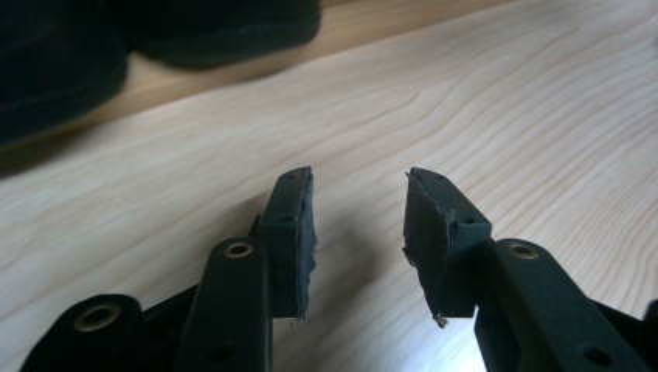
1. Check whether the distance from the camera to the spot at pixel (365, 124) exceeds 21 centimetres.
no
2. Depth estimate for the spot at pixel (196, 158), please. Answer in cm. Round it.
12 centimetres
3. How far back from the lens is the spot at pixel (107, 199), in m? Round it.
0.11 metres
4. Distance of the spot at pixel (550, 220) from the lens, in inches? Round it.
5 inches
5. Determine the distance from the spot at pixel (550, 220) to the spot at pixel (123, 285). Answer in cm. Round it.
16 centimetres
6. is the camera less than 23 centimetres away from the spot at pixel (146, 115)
yes
